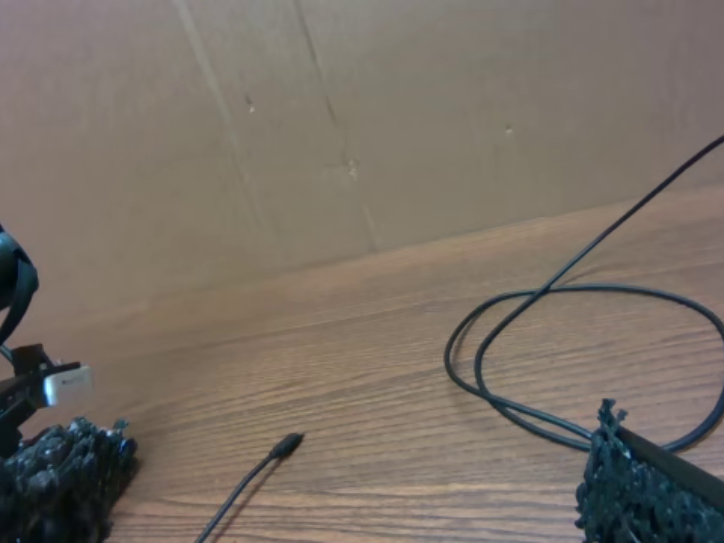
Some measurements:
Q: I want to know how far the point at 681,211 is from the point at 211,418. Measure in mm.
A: Approximately 510mm.
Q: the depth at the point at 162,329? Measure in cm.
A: Approximately 65.9cm.
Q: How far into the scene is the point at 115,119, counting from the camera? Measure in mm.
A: Approximately 653mm.
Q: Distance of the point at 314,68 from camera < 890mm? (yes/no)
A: Yes.
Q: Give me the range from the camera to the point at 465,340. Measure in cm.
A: Approximately 43.0cm.
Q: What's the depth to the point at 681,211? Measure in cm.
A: Approximately 50.7cm.
